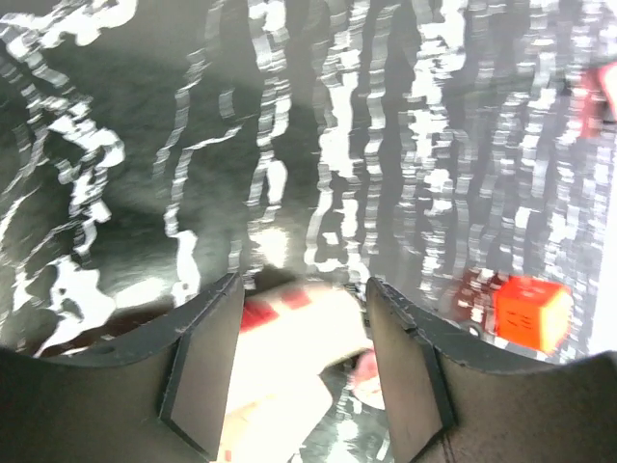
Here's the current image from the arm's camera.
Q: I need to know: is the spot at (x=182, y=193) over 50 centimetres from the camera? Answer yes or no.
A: No
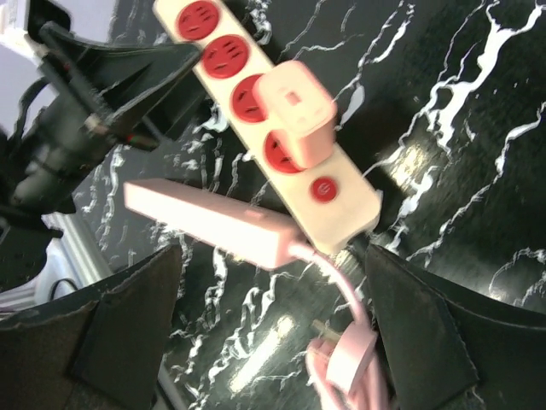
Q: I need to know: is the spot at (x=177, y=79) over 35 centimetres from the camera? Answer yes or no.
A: No
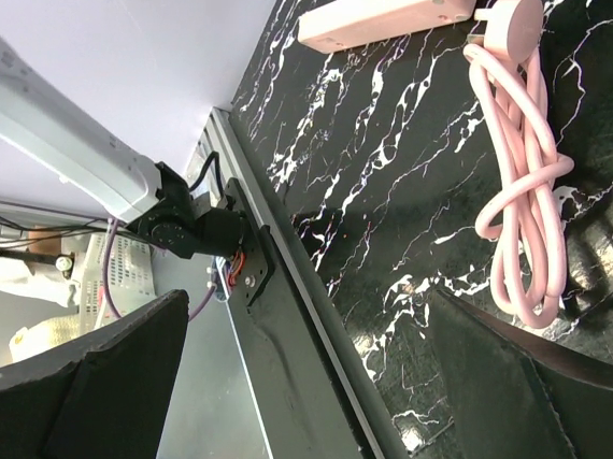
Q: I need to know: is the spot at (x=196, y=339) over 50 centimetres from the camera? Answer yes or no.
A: Yes
